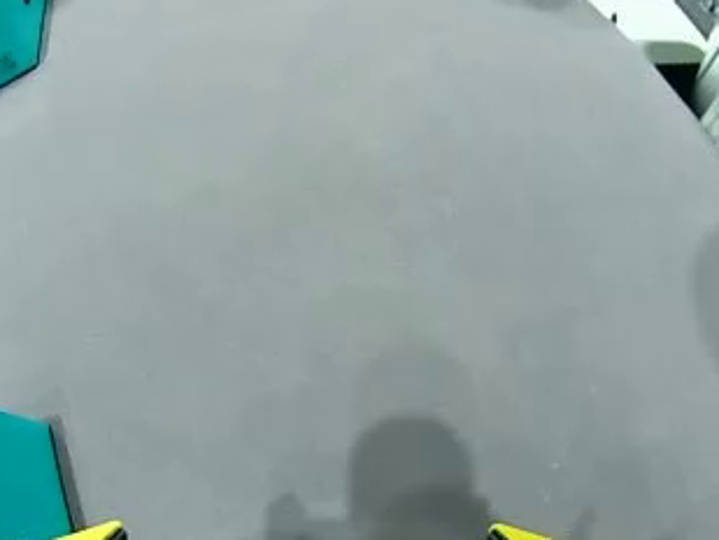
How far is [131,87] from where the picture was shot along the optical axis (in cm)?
40.4

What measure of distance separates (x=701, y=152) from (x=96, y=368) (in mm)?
545

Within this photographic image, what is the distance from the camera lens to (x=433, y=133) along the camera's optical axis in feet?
1.222

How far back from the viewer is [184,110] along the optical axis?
1.268 ft

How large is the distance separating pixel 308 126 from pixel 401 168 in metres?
0.081

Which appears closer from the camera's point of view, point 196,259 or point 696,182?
point 196,259

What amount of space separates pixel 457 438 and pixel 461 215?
0.502ft

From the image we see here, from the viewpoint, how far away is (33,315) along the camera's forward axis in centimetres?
31.0

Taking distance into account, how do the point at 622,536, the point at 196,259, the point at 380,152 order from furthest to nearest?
the point at 380,152 > the point at 196,259 > the point at 622,536

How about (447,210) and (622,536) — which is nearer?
(622,536)

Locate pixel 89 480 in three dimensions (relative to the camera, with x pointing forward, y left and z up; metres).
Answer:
(0.262, 0.175, -0.130)

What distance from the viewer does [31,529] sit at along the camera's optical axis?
0.205 meters

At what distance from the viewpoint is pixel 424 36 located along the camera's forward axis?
0.425m

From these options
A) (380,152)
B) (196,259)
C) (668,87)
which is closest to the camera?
(196,259)

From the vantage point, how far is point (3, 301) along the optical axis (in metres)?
0.315

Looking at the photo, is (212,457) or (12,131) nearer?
(212,457)

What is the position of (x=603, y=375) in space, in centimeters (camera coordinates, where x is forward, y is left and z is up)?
(29.4, -16.3, -6.4)

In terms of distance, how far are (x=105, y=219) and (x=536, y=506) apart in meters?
0.362

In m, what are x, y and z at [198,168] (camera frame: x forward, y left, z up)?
(0.359, 0.121, 0.081)

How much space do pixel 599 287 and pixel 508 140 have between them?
134mm

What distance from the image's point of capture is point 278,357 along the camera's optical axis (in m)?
0.298

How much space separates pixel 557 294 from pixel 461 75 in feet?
0.684

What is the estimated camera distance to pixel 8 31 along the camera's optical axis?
14.78 inches
